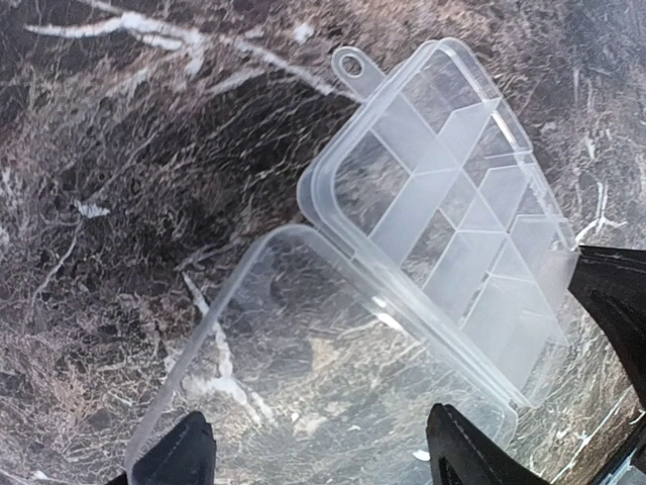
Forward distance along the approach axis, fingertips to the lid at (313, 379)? 4cm
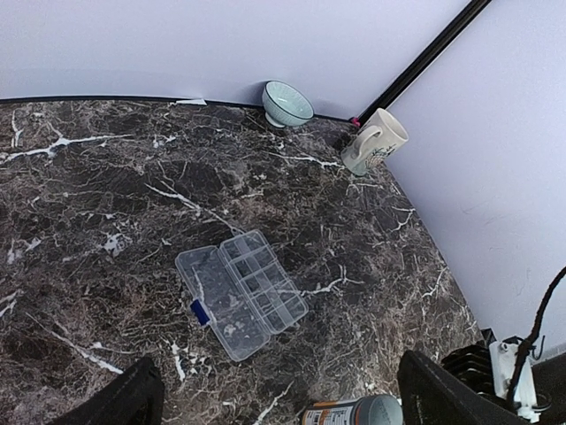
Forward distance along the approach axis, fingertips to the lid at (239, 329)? 18cm
